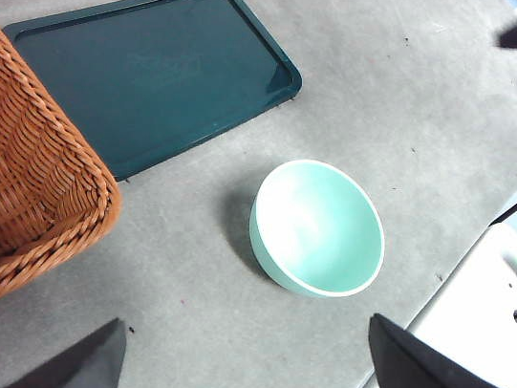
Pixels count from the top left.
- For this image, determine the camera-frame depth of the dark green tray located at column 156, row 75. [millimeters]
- 410 millimeters
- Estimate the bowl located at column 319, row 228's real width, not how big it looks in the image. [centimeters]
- 12 centimeters
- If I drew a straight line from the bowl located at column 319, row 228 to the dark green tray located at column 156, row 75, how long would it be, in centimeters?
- 21 centimeters
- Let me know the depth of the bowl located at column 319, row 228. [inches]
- 17 inches
